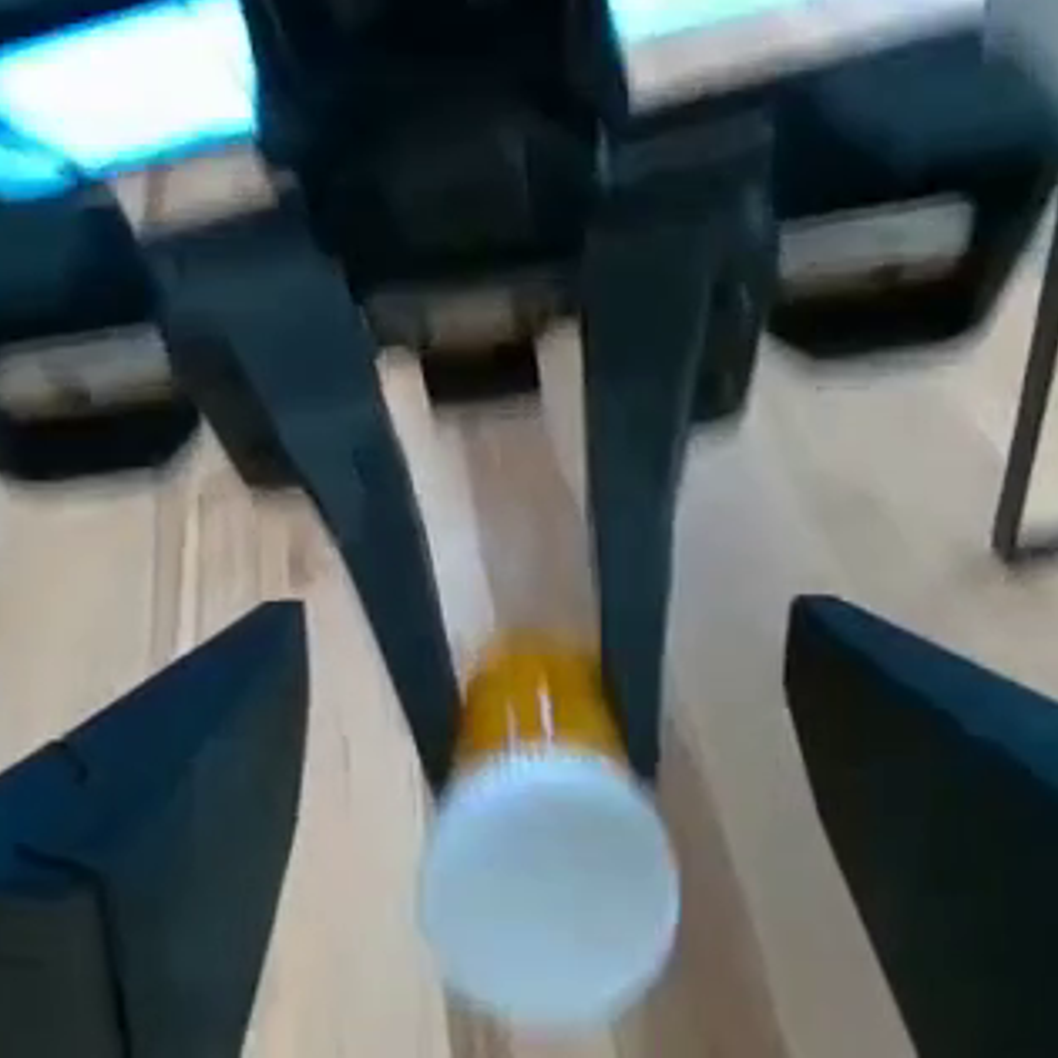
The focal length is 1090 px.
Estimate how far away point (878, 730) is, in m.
0.087
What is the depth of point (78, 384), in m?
0.177
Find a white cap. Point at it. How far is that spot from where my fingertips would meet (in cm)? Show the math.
Where the fingertips would meet: at (567, 639), depth ~ 10.9 cm
White cap: at (549, 895), depth ~ 10.5 cm
Ahead = object depth - fingertip depth = 10.5 - 10.9 = -0.4 cm
Right of the fingertips ~ -0.2 cm
Down from the fingertips ~ 2.4 cm
Distance = sqrt(ahead**2 + right**2 + down**2) = sqrt((-0.4)**2 + (-0.2)**2 + 2.4**2) = 2.4 cm
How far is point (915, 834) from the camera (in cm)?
8.2
